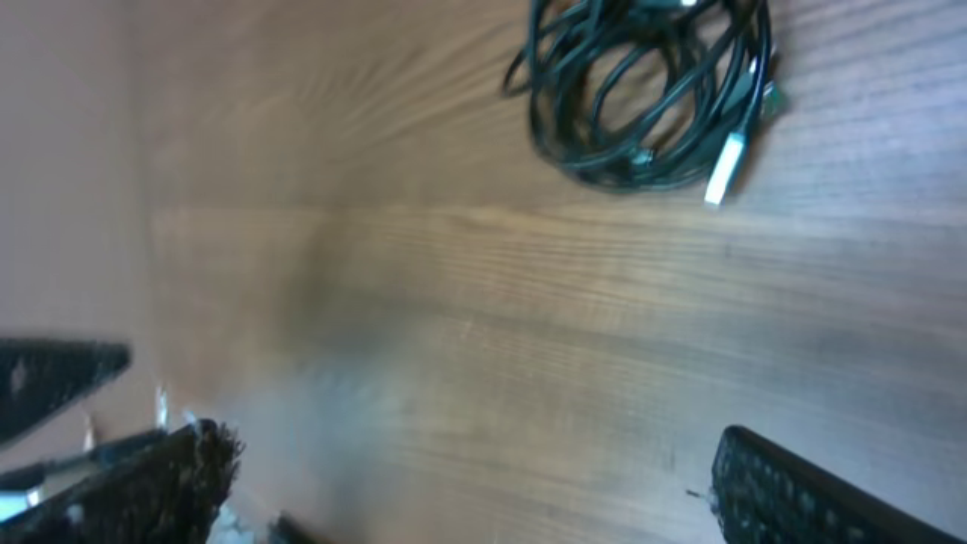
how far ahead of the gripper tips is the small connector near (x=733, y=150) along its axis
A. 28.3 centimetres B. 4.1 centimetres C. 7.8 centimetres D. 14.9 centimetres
D
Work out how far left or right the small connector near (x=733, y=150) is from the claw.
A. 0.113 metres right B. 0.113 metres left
A
